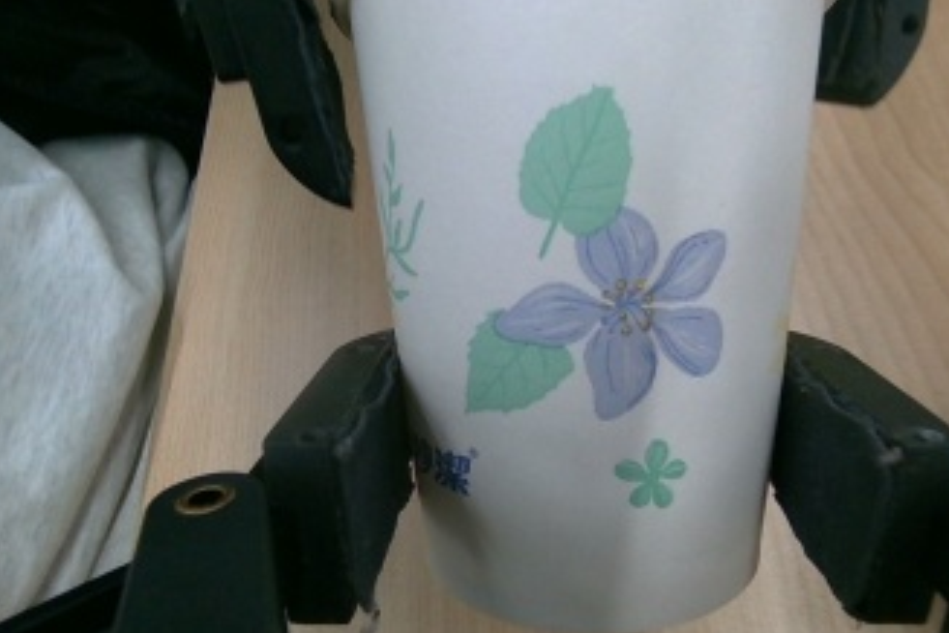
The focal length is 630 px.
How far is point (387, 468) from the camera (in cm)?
7.8
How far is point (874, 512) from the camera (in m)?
0.067
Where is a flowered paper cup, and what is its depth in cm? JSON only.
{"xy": [590, 117], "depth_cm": 6.0}
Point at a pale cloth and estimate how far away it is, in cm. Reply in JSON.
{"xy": [47, 219], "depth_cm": 19.9}
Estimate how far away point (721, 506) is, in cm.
7.9
